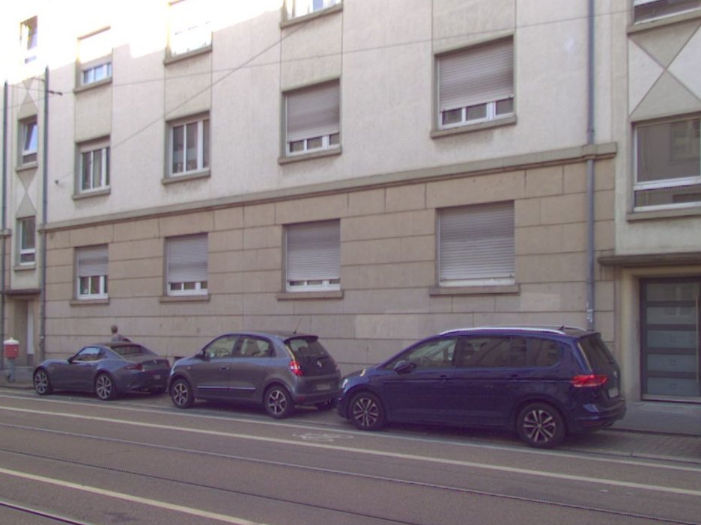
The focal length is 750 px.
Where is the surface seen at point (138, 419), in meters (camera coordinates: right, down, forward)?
(-3.69, 2.66, 12.59)

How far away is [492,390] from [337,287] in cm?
719

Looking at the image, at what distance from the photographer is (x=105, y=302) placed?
2156cm

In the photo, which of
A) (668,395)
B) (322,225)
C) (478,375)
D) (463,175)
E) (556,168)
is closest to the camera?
(478,375)

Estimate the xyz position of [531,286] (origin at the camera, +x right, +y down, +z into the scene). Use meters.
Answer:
(3.45, 0.47, 14.81)

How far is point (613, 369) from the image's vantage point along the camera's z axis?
1064 cm

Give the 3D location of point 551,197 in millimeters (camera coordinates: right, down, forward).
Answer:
(3778, -1195, 14756)

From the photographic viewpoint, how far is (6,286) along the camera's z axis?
24.6 meters

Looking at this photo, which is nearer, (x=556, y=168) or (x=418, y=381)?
(x=418, y=381)

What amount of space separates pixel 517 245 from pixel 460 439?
5015 mm

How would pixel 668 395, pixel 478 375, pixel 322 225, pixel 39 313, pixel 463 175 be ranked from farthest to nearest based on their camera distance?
pixel 39 313
pixel 322 225
pixel 463 175
pixel 668 395
pixel 478 375

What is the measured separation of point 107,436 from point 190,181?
35.8ft

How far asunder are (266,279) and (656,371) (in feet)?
29.1

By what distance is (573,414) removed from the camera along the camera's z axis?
10255 millimetres

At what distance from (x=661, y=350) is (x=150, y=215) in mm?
13314

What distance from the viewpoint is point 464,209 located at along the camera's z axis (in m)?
15.9

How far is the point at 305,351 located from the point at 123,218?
10.0m

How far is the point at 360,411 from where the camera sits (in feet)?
39.3

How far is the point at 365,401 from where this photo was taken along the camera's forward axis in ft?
39.3

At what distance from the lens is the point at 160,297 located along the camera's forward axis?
66.8ft

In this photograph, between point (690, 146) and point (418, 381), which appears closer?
point (418, 381)

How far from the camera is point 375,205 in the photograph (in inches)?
661

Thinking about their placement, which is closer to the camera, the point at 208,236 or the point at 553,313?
the point at 553,313
